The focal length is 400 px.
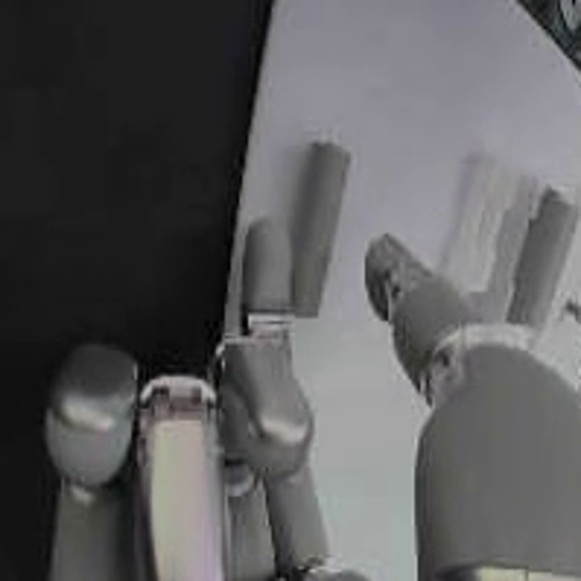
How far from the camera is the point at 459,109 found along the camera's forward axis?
0.533 ft

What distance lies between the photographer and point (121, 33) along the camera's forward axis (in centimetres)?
10.9

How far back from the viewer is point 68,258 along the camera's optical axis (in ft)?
0.403

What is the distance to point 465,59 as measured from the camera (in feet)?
0.512

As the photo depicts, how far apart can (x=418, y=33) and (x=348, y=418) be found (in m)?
0.145

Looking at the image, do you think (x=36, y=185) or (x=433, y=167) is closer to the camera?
(x=36, y=185)

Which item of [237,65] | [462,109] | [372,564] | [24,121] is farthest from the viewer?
[372,564]

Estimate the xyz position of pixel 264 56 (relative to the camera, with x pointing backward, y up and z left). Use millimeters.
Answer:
(-125, 63, 10)

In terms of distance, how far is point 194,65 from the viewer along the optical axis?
0.396 feet

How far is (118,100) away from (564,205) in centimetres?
20.3

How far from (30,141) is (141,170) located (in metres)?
0.037

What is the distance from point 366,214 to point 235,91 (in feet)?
0.215

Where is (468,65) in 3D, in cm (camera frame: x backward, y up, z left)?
(-15.7, 8.4, -7.8)

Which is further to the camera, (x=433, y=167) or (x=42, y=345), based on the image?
(x=433, y=167)

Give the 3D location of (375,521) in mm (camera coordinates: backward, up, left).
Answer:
(-225, -116, -53)

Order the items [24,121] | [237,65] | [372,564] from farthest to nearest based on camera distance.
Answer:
[372,564], [237,65], [24,121]

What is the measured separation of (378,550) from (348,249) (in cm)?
17.7

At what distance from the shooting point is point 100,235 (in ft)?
0.410

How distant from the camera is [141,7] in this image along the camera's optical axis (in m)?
0.109

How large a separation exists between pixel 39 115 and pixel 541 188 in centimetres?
24.6

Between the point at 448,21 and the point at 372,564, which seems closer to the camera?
the point at 448,21

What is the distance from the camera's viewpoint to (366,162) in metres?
0.152

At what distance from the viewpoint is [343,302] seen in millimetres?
168
